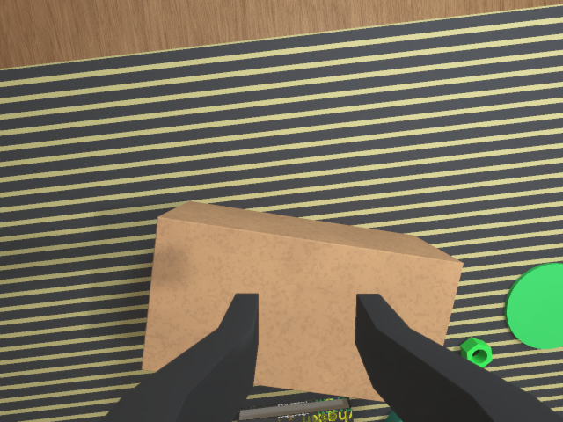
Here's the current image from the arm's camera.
- the box seen at [291, 289] range from camera: 25.9cm
- the coaster seen at [537, 307] range from camera: 36.4cm
- pixel [447, 53] range from camera: 32.7cm
- the nut seen at [475, 345] range from camera: 35.9cm
- pixel [3, 132] range from camera: 33.1cm
- pixel [388, 267] range from camera: 25.8cm
- closer one (pixel [198, 338], pixel [483, 69]): Pixel [198, 338]
